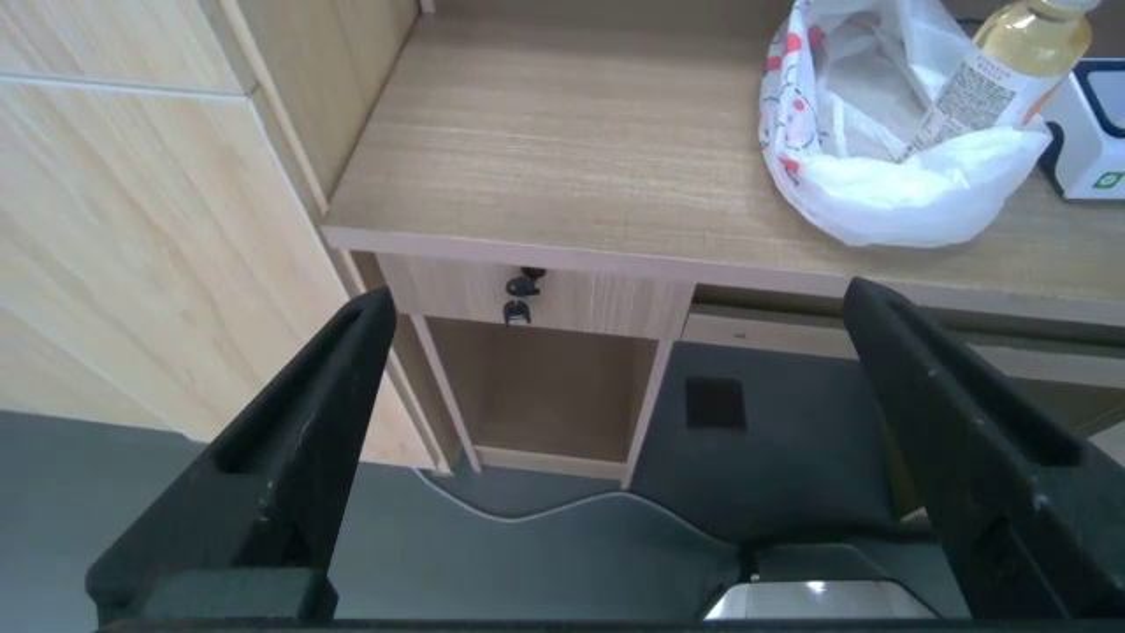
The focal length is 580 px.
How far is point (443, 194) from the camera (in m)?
0.492
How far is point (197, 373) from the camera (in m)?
0.783
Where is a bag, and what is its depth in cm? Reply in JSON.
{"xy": [865, 53], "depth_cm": 60.2}
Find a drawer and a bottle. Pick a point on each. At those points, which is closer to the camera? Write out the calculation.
Drawer: pixel (587, 301), depth ≈ 54.1 cm
Bottle: pixel (1032, 37), depth ≈ 38.9 cm
Compare the depths: 38.9 < 54.1
Closer to the camera: bottle
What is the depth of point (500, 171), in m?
0.508
